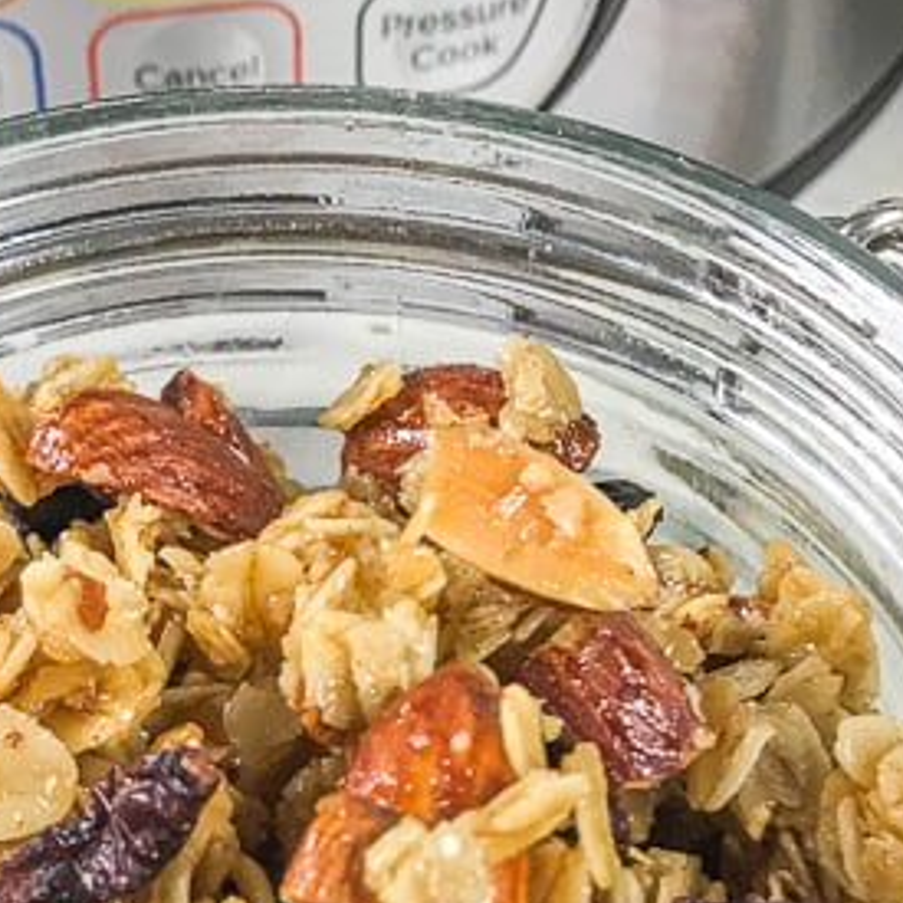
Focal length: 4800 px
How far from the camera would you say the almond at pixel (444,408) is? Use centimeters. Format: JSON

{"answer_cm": 31.6}

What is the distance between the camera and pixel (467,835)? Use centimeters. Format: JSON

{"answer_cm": 28.0}

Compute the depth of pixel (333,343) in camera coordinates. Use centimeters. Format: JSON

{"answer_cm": 34.5}

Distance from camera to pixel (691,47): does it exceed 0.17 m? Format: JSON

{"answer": true}

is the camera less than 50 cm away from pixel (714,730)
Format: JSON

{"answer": true}

